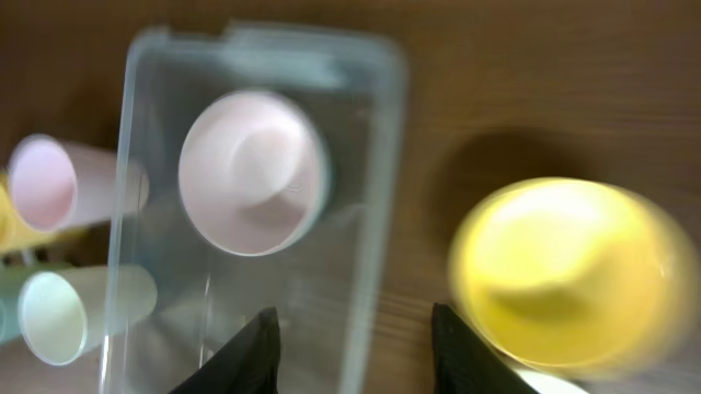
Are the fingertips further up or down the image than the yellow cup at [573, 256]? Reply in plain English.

In the image, the fingertips appear further down.

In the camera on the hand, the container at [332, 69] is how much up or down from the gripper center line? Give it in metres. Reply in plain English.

Jog 0.049 metres up.

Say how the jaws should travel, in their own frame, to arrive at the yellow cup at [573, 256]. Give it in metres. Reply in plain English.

Go 0.161 metres right, 0.074 metres down and 0.142 metres forward.

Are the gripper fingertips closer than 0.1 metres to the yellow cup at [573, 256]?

no

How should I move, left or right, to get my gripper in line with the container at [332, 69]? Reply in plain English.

Left for the container at [332, 69].

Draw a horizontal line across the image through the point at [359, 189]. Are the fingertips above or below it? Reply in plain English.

The fingertips appear below the point at [359, 189] in the image.

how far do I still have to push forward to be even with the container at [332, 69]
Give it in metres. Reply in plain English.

0.182 metres ahead.

